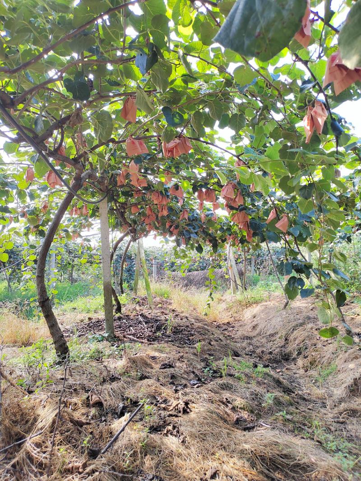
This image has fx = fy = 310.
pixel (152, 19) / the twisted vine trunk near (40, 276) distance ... 2.08 meters
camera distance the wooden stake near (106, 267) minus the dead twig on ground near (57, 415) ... 1.50 meters
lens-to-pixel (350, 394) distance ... 2.75 meters
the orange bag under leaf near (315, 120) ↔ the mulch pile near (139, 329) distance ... 3.29 meters
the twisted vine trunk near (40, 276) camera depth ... 2.59 meters
